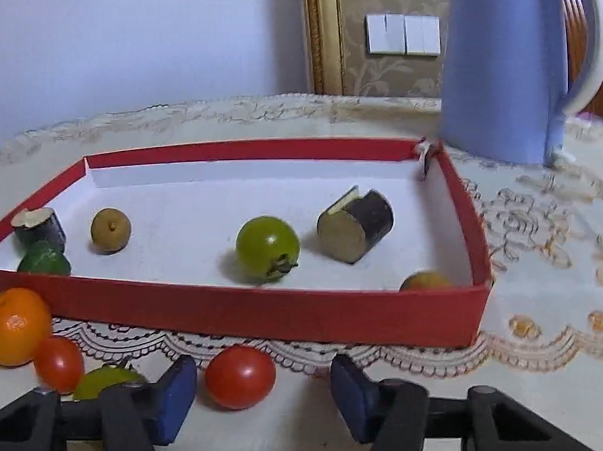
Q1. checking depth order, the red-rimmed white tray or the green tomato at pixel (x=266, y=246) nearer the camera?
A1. the green tomato

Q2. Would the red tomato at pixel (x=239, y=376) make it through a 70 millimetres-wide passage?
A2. yes

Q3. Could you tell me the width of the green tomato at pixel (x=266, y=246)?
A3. about 32 millimetres

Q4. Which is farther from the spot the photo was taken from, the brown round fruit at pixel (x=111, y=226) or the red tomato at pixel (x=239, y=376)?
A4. the brown round fruit

